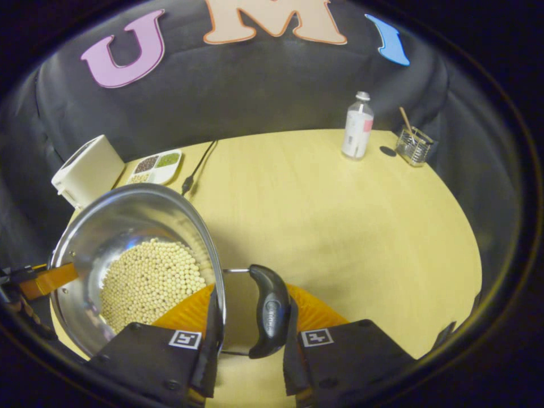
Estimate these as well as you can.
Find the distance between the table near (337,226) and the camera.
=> Around 12.0 inches
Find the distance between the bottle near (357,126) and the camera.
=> Around 13.6 inches
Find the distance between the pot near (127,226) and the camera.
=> Around 7.6 inches
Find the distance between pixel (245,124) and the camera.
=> Around 19.1 inches
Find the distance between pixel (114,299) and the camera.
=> Around 5.6 inches
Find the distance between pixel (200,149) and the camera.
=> Around 19.1 inches
